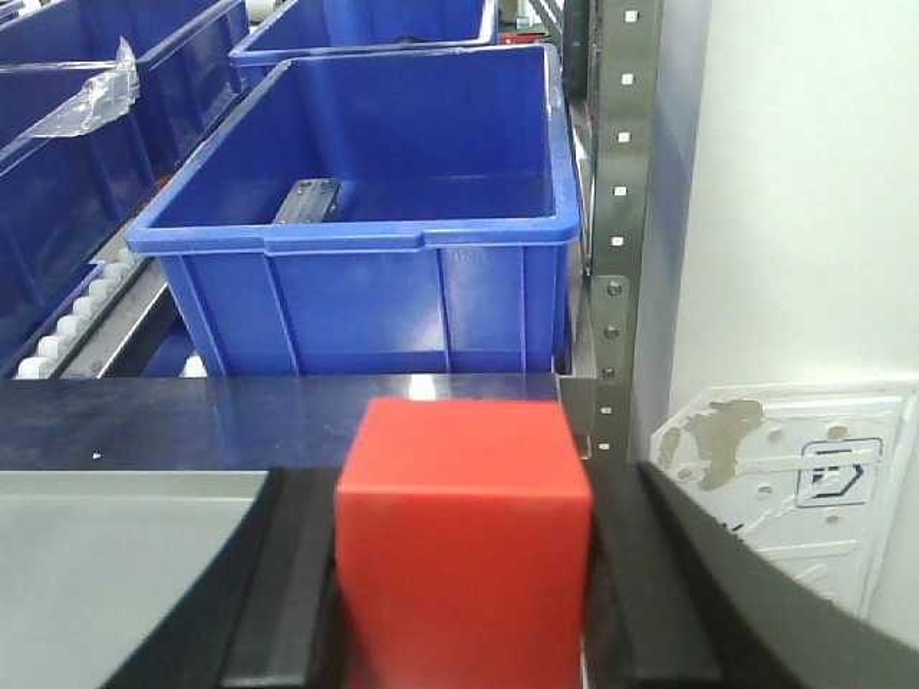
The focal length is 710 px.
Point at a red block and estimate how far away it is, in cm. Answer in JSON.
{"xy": [464, 498], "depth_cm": 8.4}
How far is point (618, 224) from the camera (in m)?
0.664
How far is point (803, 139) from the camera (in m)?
0.691
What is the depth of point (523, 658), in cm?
9.5
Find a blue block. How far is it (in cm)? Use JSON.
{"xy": [435, 269], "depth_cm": 54.8}
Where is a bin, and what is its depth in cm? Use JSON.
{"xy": [308, 27], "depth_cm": 116.3}
